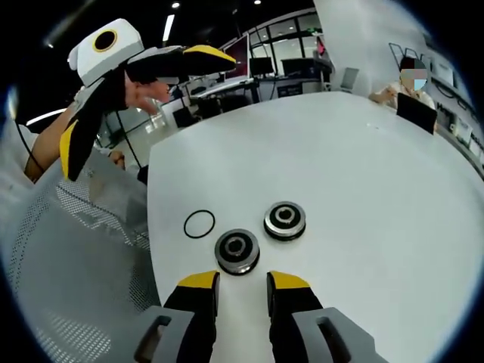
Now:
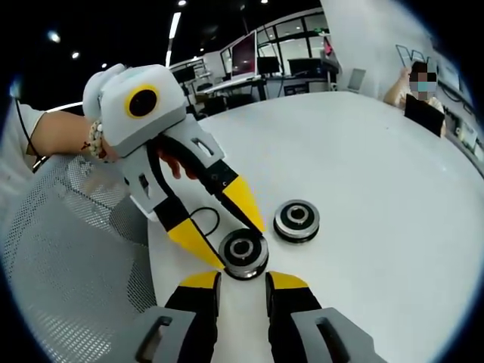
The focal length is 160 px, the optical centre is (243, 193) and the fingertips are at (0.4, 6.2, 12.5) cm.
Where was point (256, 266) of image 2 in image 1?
[249, 262]
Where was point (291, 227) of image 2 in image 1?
[279, 226]
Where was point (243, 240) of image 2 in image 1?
[236, 239]
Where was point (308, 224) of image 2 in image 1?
[295, 224]
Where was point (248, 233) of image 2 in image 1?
[241, 232]
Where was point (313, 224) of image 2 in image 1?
[299, 223]
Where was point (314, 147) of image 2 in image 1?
[304, 149]
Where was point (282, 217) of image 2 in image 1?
[271, 218]
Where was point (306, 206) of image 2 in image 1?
[293, 207]
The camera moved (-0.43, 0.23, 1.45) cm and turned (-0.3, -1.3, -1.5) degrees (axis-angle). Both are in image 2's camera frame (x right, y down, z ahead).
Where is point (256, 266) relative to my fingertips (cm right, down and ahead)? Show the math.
In image 1: (249, 262)
Lens distortion: small
Corrected for the turn = (249, 262) rotated by (0.3, 1.3, 1.5) degrees = (251, 261)
Disparity in x = 251 - 256 = -5 px, too small to triangulate
Depth by eye: about 11.6 cm
Right of the camera: about 1.0 cm
Down from the camera: about 5.7 cm
Offset = (right, down, depth) - fingertips = (1.0, 5.7, 11.6) - (0.4, 6.2, 12.5) = (0.6, -0.5, -0.9) cm
Between the fingers? yes
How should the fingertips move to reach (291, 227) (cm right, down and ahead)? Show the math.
In image 1: (279, 226)
Lens distortion: small
Corrected for the turn = (279, 226) rotated by (0.3, 1.3, 1.5) degrees = (282, 226)
Disparity in x = 282 - 291 = -9 px, too small to triangulate
Depth by eye: about 13.4 cm
Right of the camera: about 4.2 cm
Down from the camera: about 2.9 cm
Offset = (right, down, depth) - fingertips = (4.2, 2.9, 13.4) - (0.4, 6.2, 12.5) = (3.8, -3.3, 0.9) cm
Between the fingers? no
